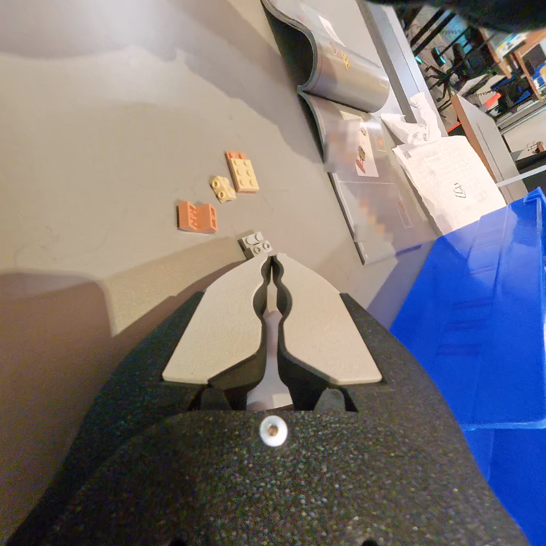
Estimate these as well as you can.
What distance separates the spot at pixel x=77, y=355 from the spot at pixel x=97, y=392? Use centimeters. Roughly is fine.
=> 2 centimeters
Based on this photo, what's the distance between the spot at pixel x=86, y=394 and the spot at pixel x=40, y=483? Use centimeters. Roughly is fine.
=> 3 centimeters
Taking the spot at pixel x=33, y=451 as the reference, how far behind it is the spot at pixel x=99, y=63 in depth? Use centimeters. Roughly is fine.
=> 5 centimeters
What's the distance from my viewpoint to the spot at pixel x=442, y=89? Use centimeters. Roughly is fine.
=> 387 centimeters
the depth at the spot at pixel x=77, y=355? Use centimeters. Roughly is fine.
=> 10 centimeters
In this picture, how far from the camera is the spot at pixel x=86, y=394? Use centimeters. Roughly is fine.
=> 10 centimeters
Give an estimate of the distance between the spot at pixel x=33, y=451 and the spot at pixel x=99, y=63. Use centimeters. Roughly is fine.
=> 20 centimeters
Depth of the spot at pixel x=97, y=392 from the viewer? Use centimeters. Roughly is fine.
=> 10 centimeters
